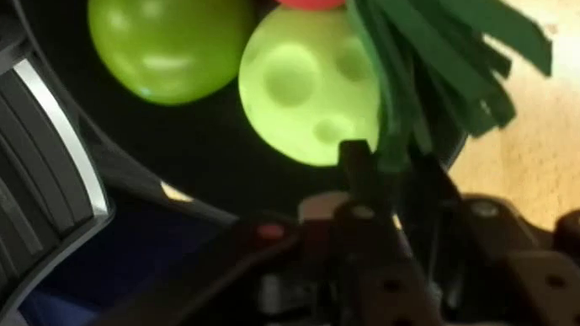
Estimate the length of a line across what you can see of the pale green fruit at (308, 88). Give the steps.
True span: about 5.4 cm
Opposite edges: (308, 11), (308, 164)
Span in pixels = 164 - 11 = 153 px
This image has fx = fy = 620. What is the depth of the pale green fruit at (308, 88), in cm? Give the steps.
Distance = focal length * true span / span in pixels = 620 * 5.4 / 153 = 21.9 cm
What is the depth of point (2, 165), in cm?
116.9
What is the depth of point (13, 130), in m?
1.167
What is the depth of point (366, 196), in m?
0.132
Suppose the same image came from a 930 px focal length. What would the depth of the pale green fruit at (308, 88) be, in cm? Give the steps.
Distance = focal length * true span / span in pixels = 930 * 5.4 / 153 = 32.8 cm
